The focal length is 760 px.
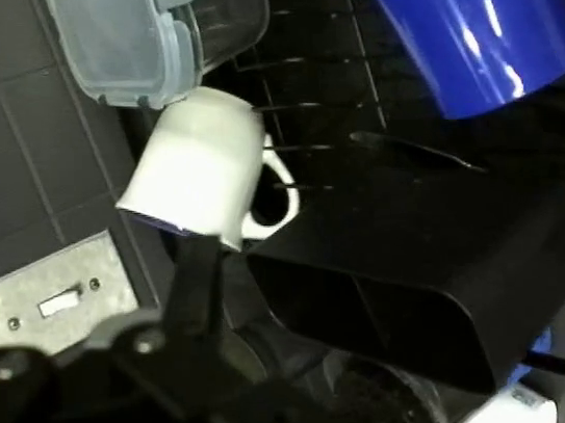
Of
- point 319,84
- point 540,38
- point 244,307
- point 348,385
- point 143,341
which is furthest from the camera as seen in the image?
point 244,307

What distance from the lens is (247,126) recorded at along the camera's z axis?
0.51 meters

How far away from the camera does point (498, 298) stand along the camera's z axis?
0.971ft

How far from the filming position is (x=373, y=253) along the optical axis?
345 mm

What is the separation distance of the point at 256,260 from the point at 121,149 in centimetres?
19.9

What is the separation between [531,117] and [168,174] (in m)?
0.23

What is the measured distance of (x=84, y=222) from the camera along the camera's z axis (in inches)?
21.55

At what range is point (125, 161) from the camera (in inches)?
22.06

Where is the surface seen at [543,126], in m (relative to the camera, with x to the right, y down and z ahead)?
(0.132, -0.043, 0.384)

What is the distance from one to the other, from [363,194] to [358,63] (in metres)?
0.10

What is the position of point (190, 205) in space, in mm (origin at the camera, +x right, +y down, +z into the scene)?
(-59, -4, 493)

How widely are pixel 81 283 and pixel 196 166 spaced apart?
12.4 centimetres

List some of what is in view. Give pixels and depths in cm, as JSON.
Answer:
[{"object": "white mug", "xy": [197, 168], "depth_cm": 50.0}, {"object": "black two-compartment holder", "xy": [426, 241], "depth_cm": 33.9}]

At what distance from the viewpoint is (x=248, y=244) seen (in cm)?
52.8

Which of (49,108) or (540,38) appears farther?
(49,108)

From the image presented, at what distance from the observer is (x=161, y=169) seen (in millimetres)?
508

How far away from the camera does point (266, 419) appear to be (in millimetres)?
91

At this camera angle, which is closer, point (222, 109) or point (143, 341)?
point (143, 341)
